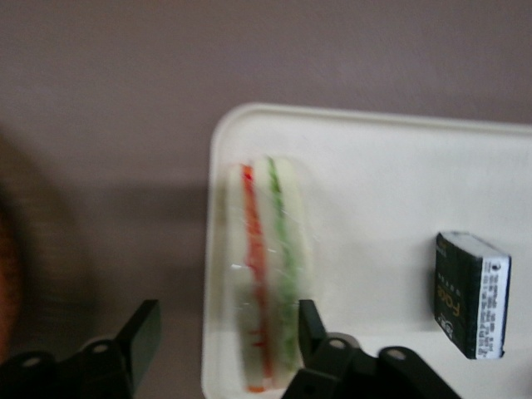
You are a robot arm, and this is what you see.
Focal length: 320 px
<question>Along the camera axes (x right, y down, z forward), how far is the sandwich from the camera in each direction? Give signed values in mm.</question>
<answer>(-1, 42, 187)</answer>
